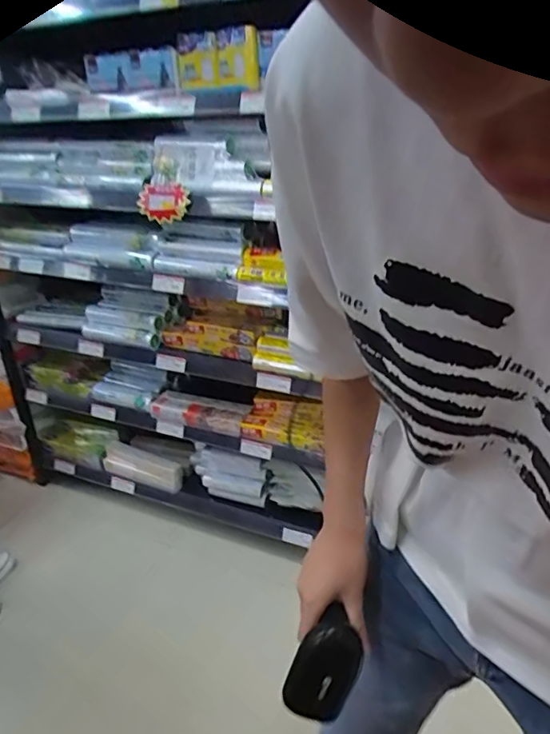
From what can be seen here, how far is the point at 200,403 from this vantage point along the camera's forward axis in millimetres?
1587

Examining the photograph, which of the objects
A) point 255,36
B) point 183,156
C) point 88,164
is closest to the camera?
point 255,36

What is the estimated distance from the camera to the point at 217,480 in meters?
1.682

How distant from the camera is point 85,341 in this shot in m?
1.542

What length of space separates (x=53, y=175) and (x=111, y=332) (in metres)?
0.448

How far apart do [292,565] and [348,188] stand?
148.7 centimetres

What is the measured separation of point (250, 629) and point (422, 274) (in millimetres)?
1456

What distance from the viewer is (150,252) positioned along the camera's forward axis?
54.20 inches

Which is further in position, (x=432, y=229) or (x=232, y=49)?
(x=232, y=49)

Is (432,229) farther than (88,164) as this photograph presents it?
No

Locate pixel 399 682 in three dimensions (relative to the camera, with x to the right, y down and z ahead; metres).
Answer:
(0.142, 0.361, 0.593)

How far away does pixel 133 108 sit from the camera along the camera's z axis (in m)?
1.245

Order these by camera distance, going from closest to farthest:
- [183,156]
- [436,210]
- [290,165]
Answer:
[436,210] < [290,165] < [183,156]

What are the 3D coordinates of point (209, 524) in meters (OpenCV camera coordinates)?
(-0.206, 0.499, 1.638)

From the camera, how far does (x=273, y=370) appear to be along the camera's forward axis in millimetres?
1337

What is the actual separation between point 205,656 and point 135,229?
121.1cm

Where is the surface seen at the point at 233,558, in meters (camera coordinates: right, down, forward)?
(-0.122, 0.566, 1.532)

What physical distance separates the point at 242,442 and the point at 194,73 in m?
0.927

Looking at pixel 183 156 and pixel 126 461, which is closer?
pixel 183 156

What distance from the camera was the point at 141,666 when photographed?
1416 mm

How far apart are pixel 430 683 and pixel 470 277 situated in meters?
0.510

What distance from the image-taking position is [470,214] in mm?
245

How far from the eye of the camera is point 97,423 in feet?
6.347
